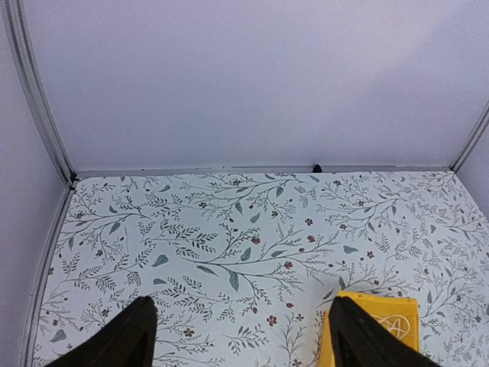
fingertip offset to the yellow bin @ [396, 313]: 24.0 cm right, 24.0 cm down, 13.9 cm forward.
